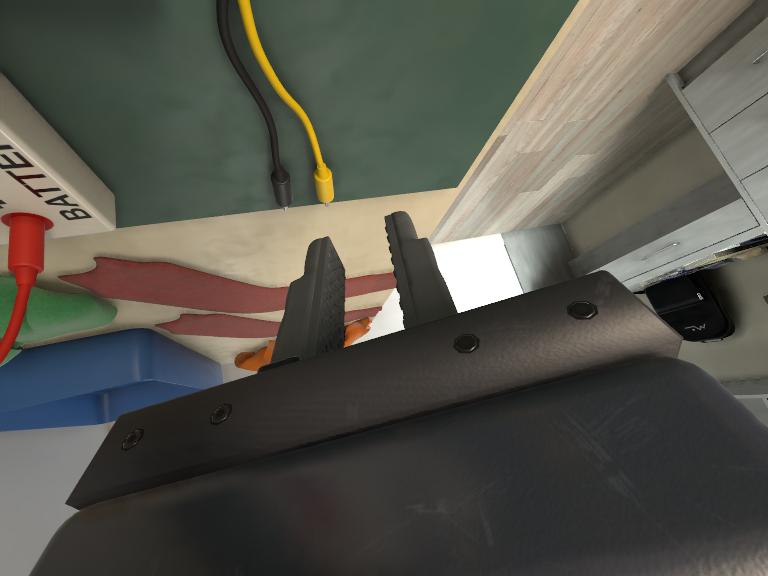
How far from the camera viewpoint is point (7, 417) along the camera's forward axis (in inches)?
19.68

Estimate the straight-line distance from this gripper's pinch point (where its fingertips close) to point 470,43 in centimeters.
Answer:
11.6

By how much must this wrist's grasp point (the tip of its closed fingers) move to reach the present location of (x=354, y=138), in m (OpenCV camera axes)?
(-0.009, -0.073, 0.055)

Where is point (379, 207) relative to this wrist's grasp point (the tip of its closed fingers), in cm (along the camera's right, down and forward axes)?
(0.5, -5.4, 15.8)

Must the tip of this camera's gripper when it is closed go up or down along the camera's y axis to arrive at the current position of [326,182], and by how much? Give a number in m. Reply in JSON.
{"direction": "up", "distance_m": 0.050}

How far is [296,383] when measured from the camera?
0.222 feet

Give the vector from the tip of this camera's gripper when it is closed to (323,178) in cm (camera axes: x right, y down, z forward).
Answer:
(-3.1, -5.2, 6.8)

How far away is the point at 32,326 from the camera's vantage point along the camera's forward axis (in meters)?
0.279

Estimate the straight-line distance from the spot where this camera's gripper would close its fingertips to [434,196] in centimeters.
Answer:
18.8

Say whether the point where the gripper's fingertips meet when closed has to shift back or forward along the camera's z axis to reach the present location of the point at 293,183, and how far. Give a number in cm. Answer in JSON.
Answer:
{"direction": "forward", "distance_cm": 8.0}

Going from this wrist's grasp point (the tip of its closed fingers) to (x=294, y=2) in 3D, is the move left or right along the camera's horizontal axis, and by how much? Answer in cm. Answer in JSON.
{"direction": "left", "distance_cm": 2.6}

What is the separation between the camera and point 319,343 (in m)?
0.098

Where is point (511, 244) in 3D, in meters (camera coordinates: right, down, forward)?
(1.016, -0.347, 2.697)

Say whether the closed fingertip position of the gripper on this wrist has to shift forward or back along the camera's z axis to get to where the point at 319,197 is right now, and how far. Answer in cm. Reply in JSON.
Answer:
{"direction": "forward", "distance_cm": 8.8}

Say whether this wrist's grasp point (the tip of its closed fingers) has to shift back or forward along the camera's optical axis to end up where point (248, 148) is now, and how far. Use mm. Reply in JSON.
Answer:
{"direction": "forward", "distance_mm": 40}

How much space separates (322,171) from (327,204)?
0.041 meters

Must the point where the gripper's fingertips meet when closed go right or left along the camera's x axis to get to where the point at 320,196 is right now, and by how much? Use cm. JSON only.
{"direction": "left", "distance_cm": 3.6}

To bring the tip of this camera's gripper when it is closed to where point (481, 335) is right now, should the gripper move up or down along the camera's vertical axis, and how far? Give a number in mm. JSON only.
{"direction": "down", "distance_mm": 29}
